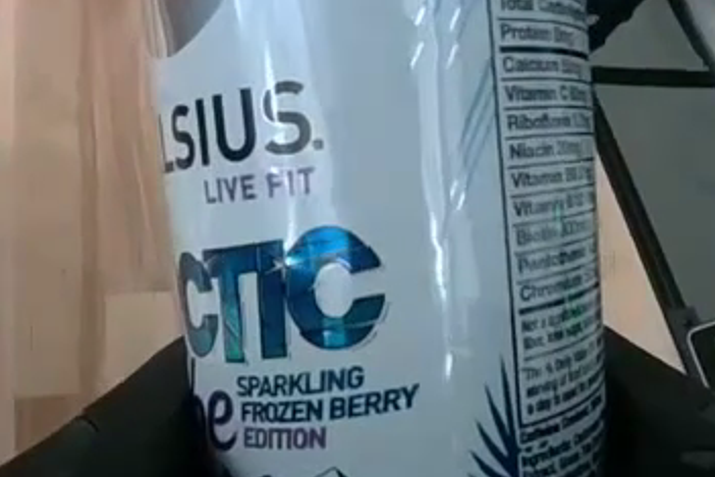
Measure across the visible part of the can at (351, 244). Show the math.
Actual span ≈ 4.7 cm
Opposite edges: (176, 253), (598, 232)
Apparent span = √((598 − 176)² + (253 − 232)²) = 423 px
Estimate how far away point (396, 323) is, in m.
0.07
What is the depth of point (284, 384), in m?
0.07
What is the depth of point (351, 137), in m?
0.07
